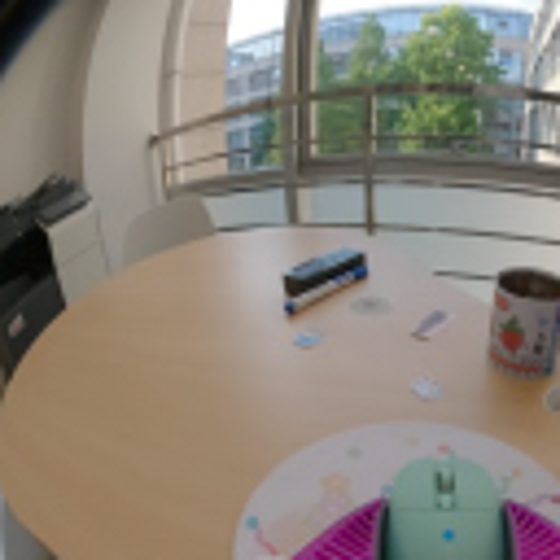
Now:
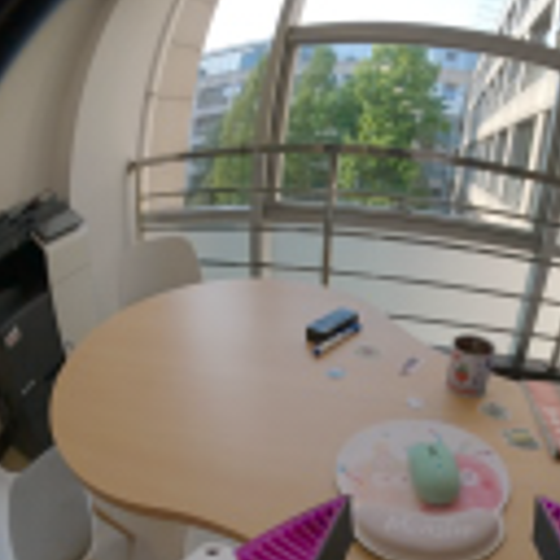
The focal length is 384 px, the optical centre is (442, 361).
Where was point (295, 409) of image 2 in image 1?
[225, 399]
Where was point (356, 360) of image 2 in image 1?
[350, 318]
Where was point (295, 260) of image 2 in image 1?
[336, 216]
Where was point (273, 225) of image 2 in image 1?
[309, 181]
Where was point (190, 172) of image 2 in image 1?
[214, 137]
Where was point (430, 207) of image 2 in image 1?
[489, 150]
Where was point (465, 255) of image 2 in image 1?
[531, 202]
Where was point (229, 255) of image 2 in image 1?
[263, 217]
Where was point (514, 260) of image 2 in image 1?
out of view
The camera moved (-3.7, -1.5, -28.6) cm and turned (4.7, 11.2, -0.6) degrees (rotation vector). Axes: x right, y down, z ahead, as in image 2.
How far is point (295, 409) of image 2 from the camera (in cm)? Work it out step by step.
In image 1: (225, 399)
Lens distortion: too large to triangulate
Estimated depth ≈ 55.5 cm
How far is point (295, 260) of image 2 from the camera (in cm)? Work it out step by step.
In image 1: (336, 216)
Lens distortion: too large to triangulate
Estimated depth ≈ 190.2 cm
